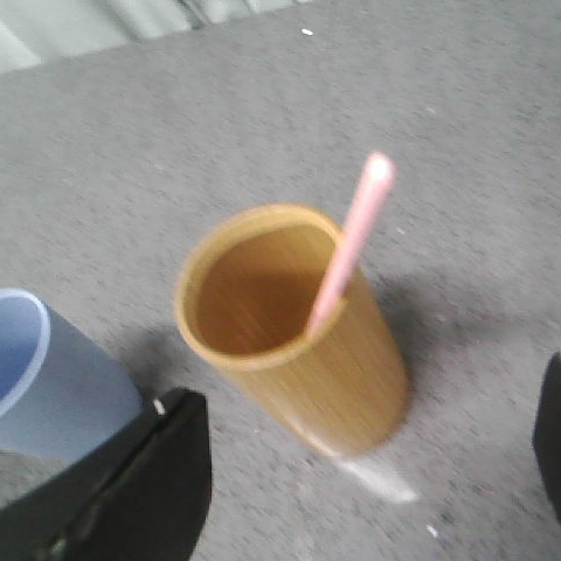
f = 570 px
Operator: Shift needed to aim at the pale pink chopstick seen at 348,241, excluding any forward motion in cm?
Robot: 0.7 centimeters left, then 1.0 centimeters up.
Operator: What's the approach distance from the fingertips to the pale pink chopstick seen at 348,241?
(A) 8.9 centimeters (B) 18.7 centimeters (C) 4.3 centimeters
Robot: (A) 8.9 centimeters
